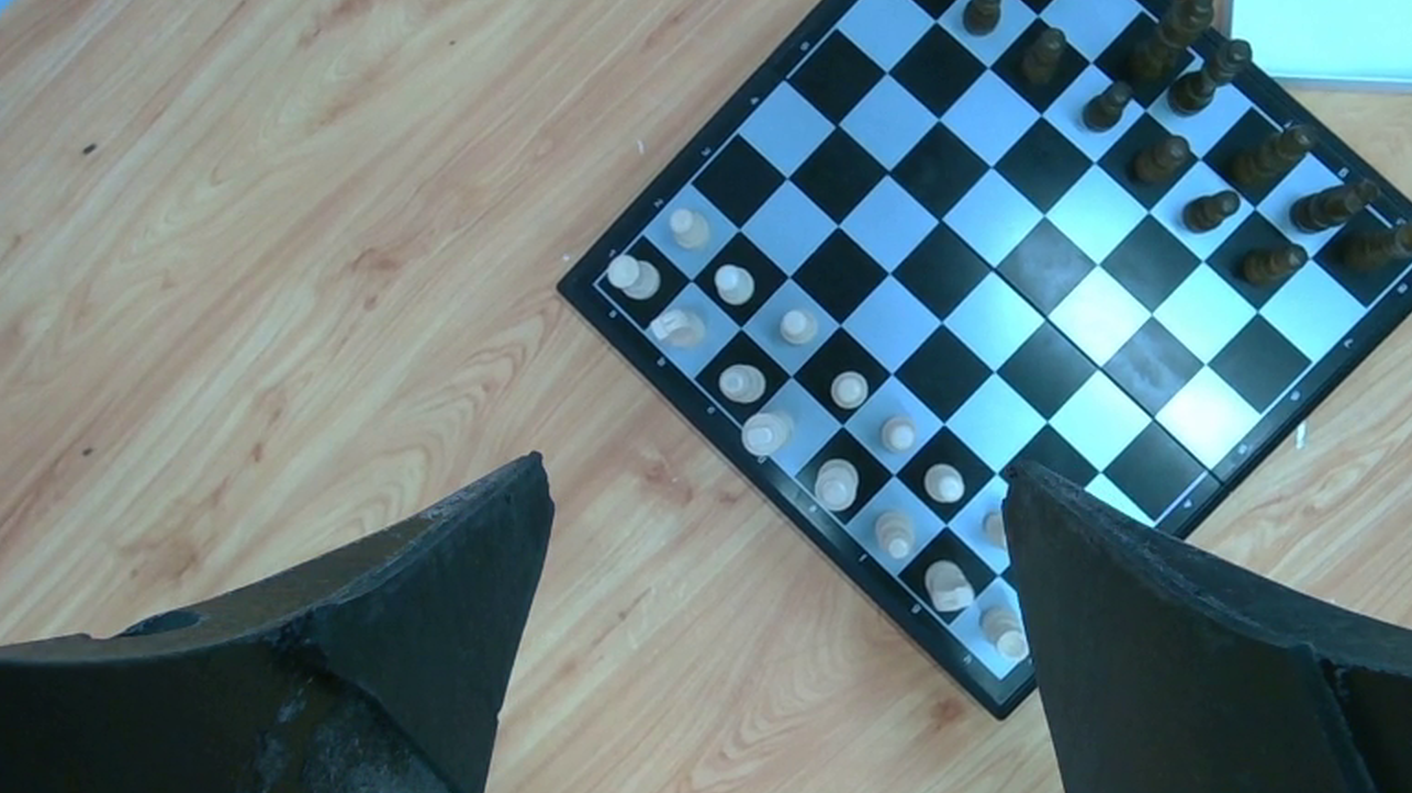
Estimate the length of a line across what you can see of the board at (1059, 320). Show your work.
Real size ≈ 27.8 cm
Edges: (778, 48), (1232, 487)
Apparent size = √((1232 − 778)² + (487 − 48)²) = 632 px
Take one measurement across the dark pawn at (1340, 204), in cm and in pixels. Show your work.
Real size ≈ 3.4 cm
Edges: (1293, 221), (1377, 191)
Apparent size = √((1377 − 1293)² + (221 − 191)²) = 89 px
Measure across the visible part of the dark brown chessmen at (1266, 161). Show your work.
Real size ≈ 3.7 cm
Edges: (1234, 180), (1313, 134)
Apparent size = √((1313 − 1234)² + (180 − 134)²) = 91 px
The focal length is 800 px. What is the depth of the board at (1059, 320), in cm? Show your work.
Depth = focal length × real size / apparent size = 800 × 27.8 / 632 = 35.2 cm
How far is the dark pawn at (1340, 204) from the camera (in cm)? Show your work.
Depth = focal length × real size / apparent size = 800 × 3.4 / 89 = 30.6 cm
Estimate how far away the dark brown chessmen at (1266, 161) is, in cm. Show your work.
Depth = focal length × real size / apparent size = 800 × 3.7 / 91 = 32.5 cm
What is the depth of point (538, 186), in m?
0.386
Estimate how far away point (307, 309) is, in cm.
39.6
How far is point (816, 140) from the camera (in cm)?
35.7
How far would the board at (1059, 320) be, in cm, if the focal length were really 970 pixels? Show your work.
Depth = focal length × real size / apparent size = 970 × 27.8 / 632 = 42.7 cm
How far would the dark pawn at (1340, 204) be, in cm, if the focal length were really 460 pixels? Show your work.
Depth = focal length × real size / apparent size = 460 × 3.4 / 89 = 17.6 cm
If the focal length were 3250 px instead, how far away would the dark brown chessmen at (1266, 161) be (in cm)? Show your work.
Depth = focal length × real size / apparent size = 3250 × 3.7 / 91 = 132.1 cm
